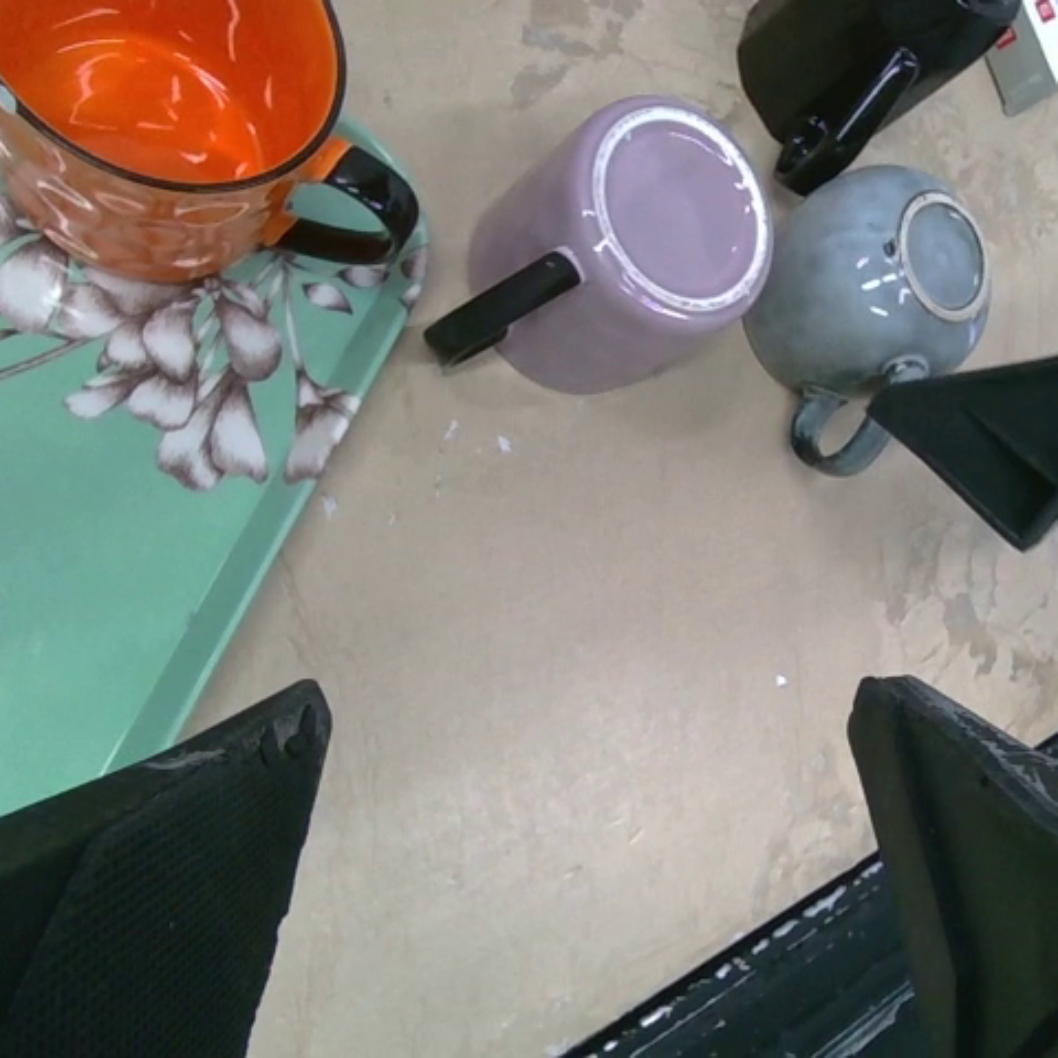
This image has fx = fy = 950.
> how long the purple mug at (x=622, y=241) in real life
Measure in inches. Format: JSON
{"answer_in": 4.5}
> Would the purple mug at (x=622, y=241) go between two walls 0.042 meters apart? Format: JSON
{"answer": false}
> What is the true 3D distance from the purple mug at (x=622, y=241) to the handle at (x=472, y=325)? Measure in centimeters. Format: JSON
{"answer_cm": 5.6}
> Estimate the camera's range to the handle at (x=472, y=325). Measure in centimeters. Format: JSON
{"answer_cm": 31.3}
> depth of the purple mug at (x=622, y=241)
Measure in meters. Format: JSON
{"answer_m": 0.304}
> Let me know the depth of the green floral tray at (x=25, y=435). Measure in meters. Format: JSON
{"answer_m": 0.282}
